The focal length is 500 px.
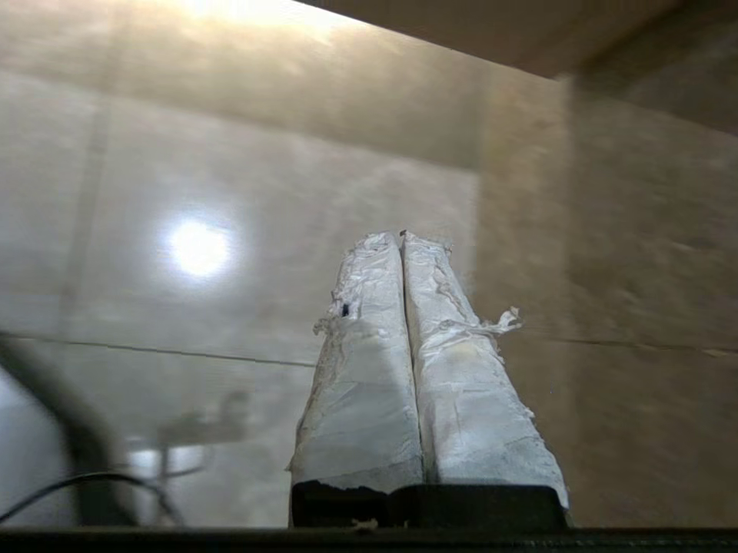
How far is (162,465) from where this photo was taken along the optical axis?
0.61 metres

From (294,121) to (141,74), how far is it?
0.20 m

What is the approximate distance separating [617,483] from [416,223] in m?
0.42

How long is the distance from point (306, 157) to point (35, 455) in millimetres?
474

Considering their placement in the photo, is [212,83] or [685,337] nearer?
[685,337]

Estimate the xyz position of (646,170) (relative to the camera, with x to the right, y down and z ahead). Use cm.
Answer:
(27.6, -10.6, 49.8)

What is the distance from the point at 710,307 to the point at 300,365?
18.23 inches

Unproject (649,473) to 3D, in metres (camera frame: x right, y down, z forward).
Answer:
(0.254, 0.178, 0.450)

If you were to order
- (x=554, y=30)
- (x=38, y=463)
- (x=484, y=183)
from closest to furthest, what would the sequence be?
(x=38, y=463)
(x=554, y=30)
(x=484, y=183)

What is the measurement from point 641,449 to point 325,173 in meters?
0.50

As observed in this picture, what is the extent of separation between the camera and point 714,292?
1.368 feet

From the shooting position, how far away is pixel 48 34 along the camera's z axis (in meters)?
0.58

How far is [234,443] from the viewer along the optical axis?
63.5 centimetres

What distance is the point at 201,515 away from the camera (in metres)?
0.62

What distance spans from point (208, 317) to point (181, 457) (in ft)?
0.58

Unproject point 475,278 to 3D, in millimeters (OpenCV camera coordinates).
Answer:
(157, 2, 736)

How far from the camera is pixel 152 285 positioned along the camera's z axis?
2.011ft

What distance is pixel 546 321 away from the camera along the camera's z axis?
1.972ft

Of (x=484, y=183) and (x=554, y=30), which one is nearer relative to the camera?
(x=554, y=30)

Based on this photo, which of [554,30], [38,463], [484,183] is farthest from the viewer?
[484,183]

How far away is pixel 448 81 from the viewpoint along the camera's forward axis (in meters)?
0.78

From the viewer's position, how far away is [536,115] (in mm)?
665

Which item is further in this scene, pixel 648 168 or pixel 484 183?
pixel 484 183
